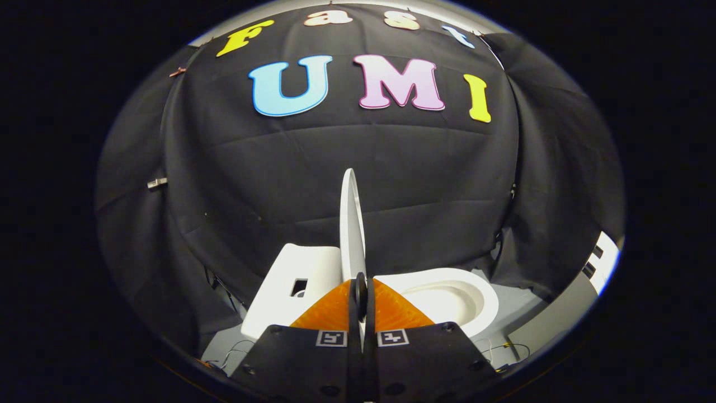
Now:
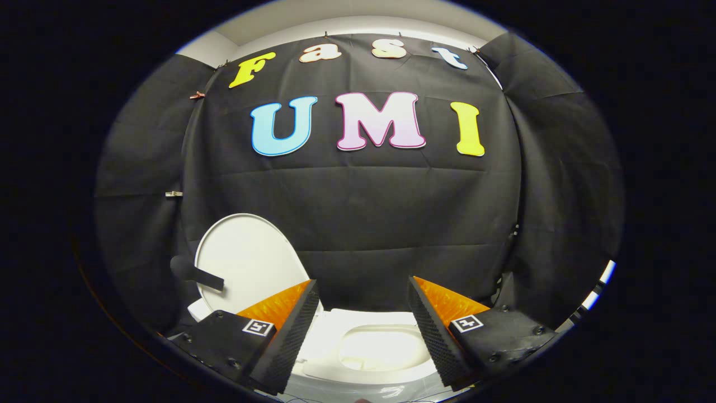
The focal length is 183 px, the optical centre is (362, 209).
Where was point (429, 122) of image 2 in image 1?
[446, 89]
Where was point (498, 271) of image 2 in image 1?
[498, 226]
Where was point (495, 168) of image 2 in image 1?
[499, 134]
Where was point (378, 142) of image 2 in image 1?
[401, 102]
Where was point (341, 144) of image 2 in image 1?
[364, 102]
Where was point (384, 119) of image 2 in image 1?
[406, 81]
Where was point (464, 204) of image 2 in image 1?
[475, 164]
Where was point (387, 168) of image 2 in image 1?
[410, 127]
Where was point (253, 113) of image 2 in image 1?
[252, 74]
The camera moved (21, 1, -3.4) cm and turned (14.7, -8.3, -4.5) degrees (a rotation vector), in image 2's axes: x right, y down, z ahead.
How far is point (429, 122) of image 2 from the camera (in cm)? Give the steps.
In image 1: (446, 89)
Lens distortion: too large to triangulate
Depth by eye ~ 68.4 cm
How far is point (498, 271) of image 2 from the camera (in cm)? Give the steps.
In image 1: (498, 226)
Lens distortion: too large to triangulate
Depth by eye ~ 78.0 cm
